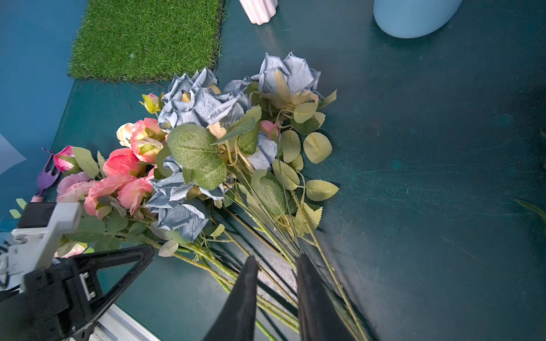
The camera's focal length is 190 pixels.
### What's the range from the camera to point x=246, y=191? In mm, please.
Around 230 millimetres

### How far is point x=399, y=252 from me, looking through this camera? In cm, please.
Around 22.6 centimetres

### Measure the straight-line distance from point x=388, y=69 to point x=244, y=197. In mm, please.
Around 263 millimetres

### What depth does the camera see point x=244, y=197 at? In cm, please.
Around 27.1 centimetres

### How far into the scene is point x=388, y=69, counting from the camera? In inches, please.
Around 10.5 inches

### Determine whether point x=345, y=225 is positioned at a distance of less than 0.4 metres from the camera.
Yes

